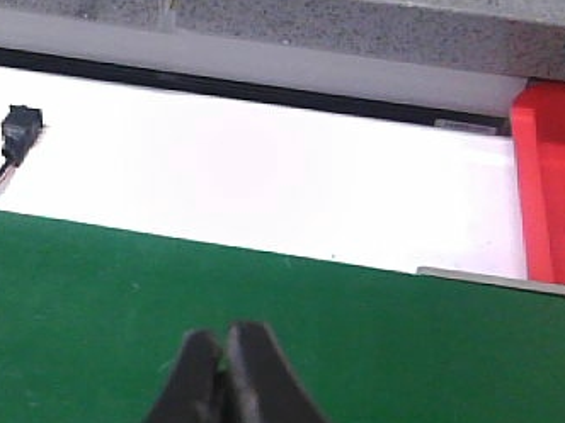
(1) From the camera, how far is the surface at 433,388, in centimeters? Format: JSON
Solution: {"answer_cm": 34.2}
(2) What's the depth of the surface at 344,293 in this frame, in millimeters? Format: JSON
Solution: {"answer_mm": 366}
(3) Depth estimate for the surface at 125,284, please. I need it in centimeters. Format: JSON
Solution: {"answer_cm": 35.9}
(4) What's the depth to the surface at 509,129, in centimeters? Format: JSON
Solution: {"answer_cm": 54.6}
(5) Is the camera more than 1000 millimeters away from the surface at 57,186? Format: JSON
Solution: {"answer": false}
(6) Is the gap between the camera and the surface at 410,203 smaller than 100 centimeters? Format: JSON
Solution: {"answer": true}
